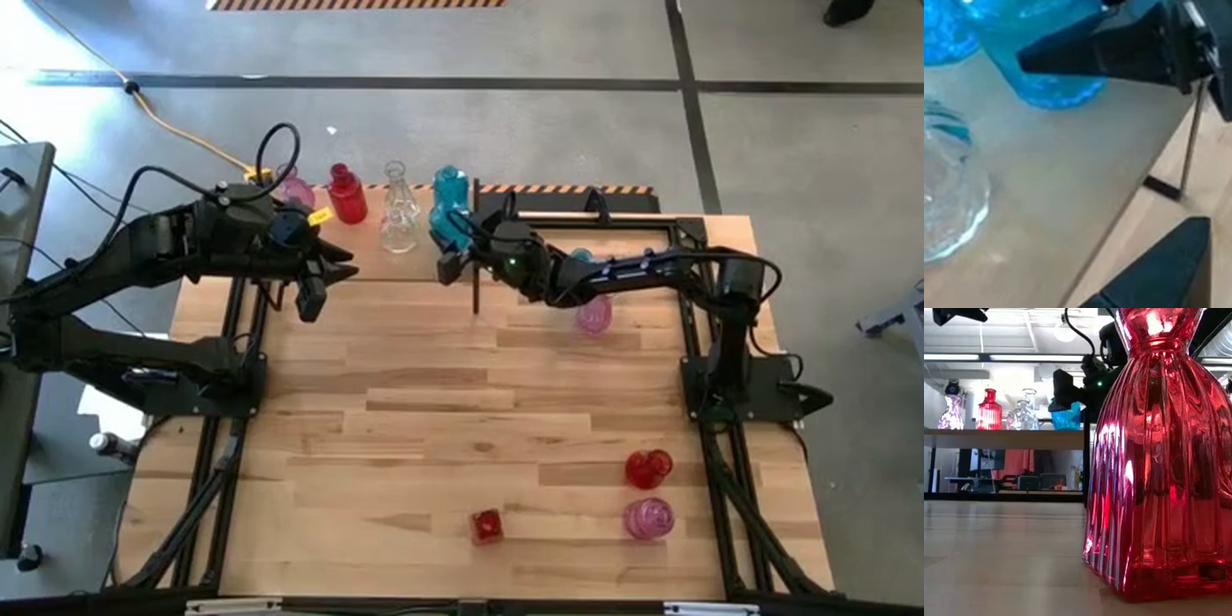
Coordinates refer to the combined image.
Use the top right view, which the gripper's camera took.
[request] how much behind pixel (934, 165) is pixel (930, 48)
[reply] 8.1 centimeters
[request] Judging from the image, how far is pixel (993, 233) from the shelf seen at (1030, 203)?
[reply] 2.3 centimeters
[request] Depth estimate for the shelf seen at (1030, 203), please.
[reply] 32.0 centimeters
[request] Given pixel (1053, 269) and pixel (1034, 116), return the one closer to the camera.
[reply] pixel (1053, 269)
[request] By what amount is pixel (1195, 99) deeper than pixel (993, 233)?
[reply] 5.6 centimeters
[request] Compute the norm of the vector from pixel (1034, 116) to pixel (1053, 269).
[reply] 9.0 centimeters
